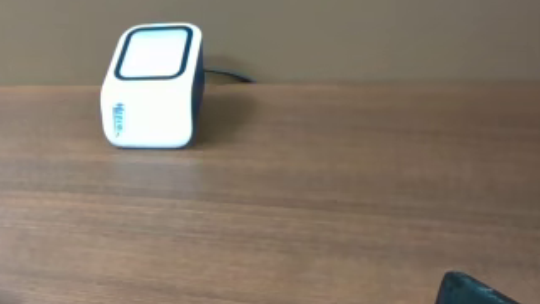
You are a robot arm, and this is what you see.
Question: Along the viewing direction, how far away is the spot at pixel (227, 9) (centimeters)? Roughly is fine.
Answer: Approximately 60 centimeters.

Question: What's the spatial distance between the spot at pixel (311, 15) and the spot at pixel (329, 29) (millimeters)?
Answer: Approximately 25 millimeters.

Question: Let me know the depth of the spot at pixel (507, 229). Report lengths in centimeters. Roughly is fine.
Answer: Approximately 41 centimeters.

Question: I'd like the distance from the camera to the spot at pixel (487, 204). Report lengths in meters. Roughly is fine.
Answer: Approximately 0.43 meters.

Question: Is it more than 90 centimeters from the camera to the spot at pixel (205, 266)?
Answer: No.

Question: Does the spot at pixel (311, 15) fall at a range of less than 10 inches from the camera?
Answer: No.

